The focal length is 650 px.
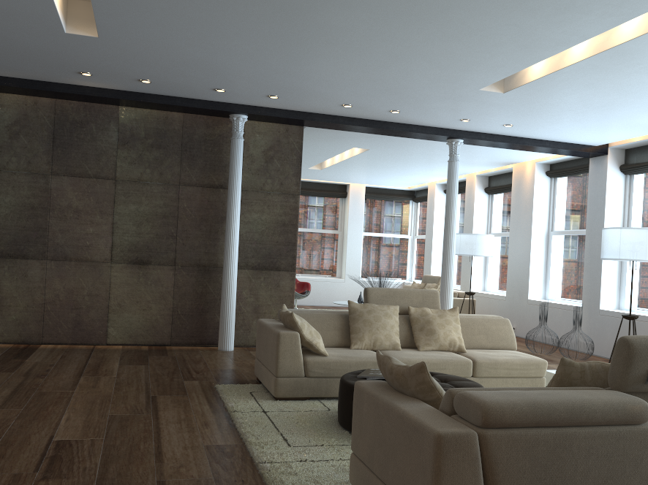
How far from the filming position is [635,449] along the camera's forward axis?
2.68 metres

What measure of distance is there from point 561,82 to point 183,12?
3.55m

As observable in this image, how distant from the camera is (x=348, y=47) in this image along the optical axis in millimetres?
5510

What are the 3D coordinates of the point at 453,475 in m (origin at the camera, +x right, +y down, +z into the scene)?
(0.49, 0.89, 2.45)

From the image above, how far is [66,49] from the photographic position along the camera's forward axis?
602 centimetres

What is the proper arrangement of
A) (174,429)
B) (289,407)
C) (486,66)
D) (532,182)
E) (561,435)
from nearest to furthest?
(561,435)
(174,429)
(289,407)
(486,66)
(532,182)

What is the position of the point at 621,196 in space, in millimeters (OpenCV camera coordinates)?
(4288, -669, 9329)

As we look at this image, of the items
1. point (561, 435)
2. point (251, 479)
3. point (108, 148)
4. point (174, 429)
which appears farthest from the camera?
point (108, 148)

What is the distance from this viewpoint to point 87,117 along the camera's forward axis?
307 inches

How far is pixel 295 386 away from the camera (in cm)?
532

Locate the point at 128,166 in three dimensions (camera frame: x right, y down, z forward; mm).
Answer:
(-2372, -926, 7905)

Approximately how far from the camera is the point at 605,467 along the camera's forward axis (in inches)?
104

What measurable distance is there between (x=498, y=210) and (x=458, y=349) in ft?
23.7

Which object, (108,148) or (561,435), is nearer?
(561,435)

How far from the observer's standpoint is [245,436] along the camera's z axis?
4.22 meters

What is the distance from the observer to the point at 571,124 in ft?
26.0

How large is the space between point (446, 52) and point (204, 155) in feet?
12.2

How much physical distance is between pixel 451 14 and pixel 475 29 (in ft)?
1.18

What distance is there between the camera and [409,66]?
19.5ft

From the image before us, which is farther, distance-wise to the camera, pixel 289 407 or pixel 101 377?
pixel 101 377

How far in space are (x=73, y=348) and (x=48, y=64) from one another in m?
3.16

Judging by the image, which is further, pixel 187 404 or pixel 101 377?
pixel 101 377

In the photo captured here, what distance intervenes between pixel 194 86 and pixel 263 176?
5.36 ft
